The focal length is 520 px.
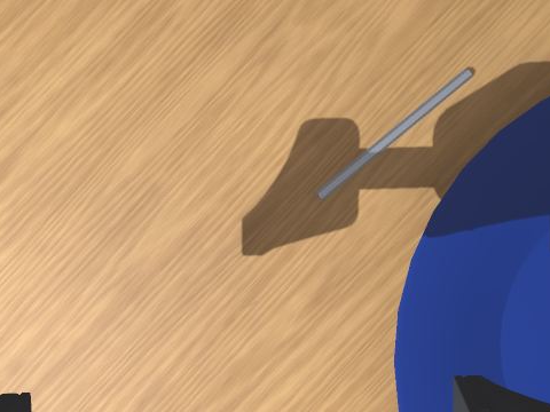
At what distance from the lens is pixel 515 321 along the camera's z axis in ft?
0.712

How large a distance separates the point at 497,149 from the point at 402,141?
39 millimetres

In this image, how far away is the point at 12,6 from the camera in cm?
21.9

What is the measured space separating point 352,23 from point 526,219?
110 millimetres

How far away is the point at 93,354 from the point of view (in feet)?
0.730

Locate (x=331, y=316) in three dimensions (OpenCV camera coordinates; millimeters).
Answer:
(24, 48, 222)

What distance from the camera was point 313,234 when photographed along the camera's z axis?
0.221m

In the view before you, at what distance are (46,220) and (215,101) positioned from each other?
8.7 centimetres

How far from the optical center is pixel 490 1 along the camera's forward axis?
8.56 inches

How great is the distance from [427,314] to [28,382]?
6.69 inches

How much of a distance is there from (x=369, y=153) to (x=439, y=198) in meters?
0.036

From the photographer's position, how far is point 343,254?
221 millimetres

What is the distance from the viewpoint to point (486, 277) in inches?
8.34

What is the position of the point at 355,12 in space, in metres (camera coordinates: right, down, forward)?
(0.034, -0.082, 0.218)

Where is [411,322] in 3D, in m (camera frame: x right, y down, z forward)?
(0.054, 0.045, 0.200)

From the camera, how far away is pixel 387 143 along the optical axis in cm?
21.5

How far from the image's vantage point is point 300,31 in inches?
8.59
